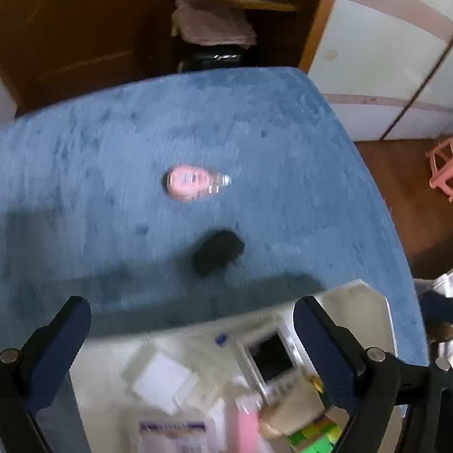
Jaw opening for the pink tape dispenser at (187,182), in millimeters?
42 millimeters
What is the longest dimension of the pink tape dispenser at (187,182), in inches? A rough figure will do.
3 inches
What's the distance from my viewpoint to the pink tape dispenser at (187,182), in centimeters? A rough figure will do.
33 centimeters
